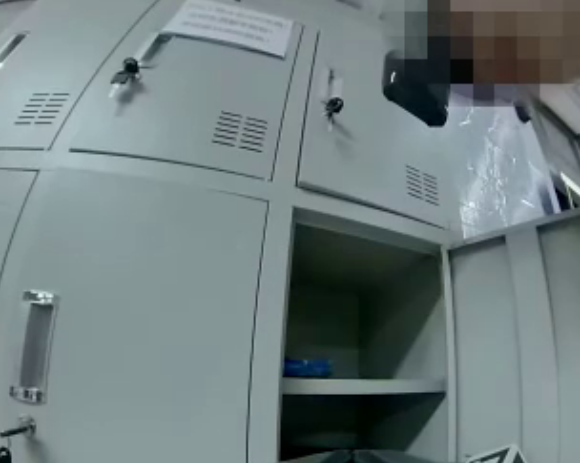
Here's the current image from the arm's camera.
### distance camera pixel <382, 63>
Approximately 58.2 cm

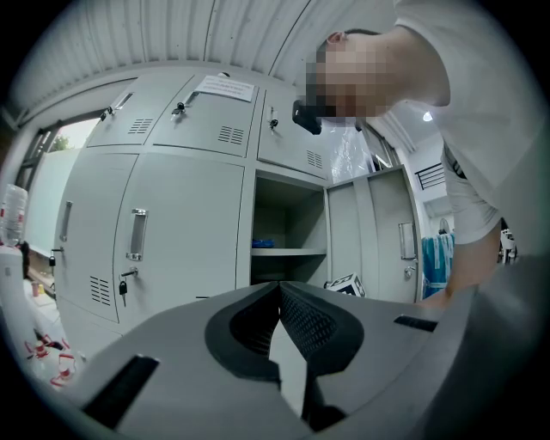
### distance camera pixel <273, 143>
Approximately 37.0 cm

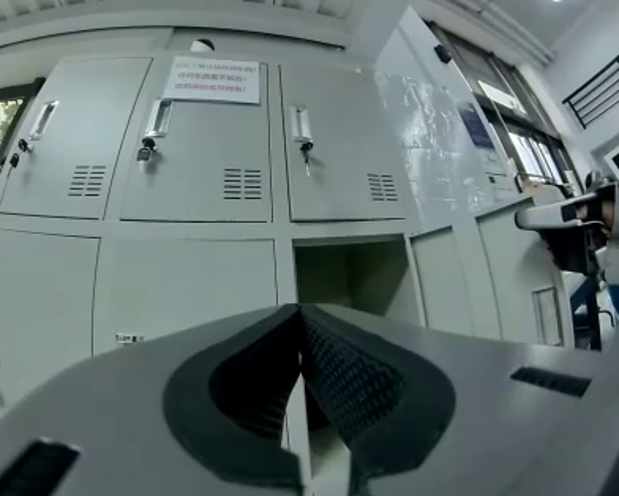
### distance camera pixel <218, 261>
Approximately 36.6 cm

